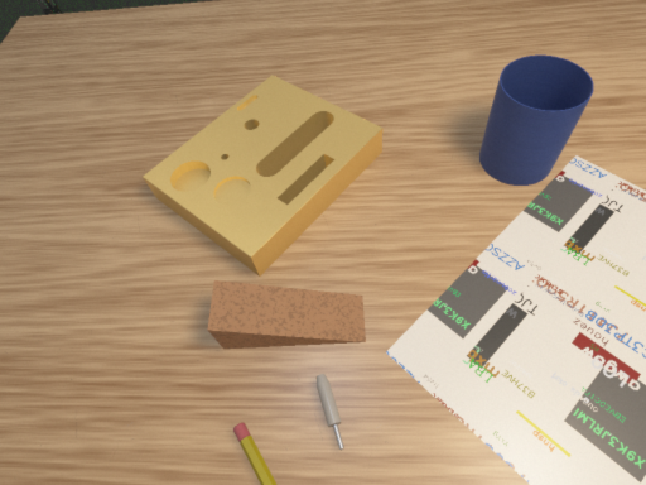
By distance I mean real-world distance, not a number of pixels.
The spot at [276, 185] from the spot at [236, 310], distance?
5.3 in
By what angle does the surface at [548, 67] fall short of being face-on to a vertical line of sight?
90 degrees
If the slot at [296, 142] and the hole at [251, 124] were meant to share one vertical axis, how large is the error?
2.4 in
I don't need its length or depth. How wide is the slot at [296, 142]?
1.0 in
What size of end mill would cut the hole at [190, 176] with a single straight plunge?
1.6 in
